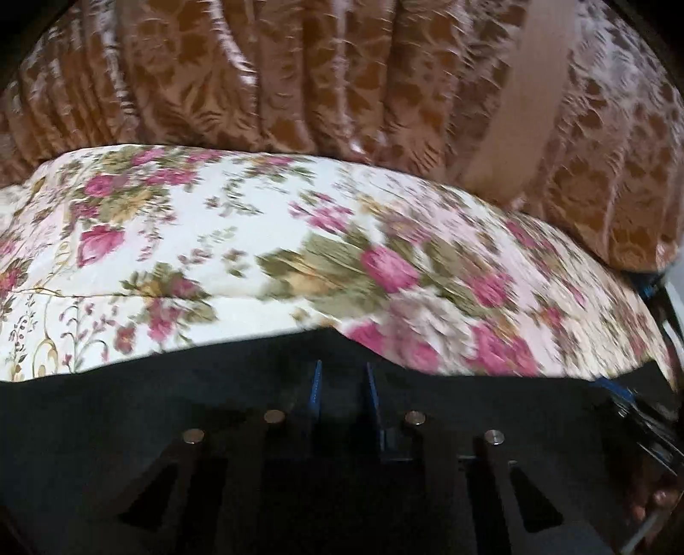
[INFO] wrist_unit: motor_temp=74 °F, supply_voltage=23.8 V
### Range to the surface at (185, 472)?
Around 4.9 centimetres

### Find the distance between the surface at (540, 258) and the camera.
Around 31.6 centimetres

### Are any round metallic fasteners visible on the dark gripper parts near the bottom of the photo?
Yes, several are visible.

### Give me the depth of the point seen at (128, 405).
Around 8.2 centimetres

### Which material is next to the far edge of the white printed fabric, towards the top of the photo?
A shiny brown patterned fabric is next to its far edge.

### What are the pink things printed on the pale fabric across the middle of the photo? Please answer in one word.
Flowers

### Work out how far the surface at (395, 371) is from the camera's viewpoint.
Around 12.6 centimetres

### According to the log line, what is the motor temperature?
It is 74 °F.

